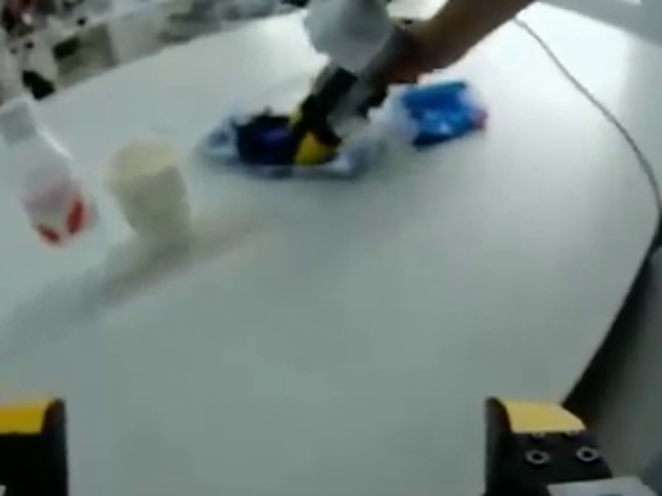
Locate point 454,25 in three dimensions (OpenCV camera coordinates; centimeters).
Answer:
(11.7, -19.5, 30.0)

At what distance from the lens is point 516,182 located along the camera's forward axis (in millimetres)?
384

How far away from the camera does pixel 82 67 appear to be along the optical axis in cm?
373.1

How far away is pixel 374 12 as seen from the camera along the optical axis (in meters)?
0.277

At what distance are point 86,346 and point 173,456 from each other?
0.122 m

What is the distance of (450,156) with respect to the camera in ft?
1.392

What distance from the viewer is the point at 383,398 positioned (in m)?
0.230

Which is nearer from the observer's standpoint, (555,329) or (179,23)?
(555,329)

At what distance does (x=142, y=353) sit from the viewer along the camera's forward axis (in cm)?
25.5

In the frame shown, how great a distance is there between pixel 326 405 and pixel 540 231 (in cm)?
24.6

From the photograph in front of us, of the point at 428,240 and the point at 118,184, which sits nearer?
the point at 118,184

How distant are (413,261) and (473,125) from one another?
24.9 cm

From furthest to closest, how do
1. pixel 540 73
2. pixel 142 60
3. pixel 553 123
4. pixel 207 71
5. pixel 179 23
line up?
pixel 179 23 > pixel 142 60 > pixel 207 71 > pixel 540 73 > pixel 553 123

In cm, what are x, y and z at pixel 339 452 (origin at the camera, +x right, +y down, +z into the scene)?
(0.8, 11.7, 20.5)

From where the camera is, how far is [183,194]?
1.037 feet

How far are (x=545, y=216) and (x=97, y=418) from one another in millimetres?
412

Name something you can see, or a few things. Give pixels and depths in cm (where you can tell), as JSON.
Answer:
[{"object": "water bottle", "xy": [45, 184]}, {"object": "white table", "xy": [365, 305], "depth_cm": 28.3}, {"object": "paper cup", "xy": [155, 188], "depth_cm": 28.7}]

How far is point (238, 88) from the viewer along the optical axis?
0.625 meters
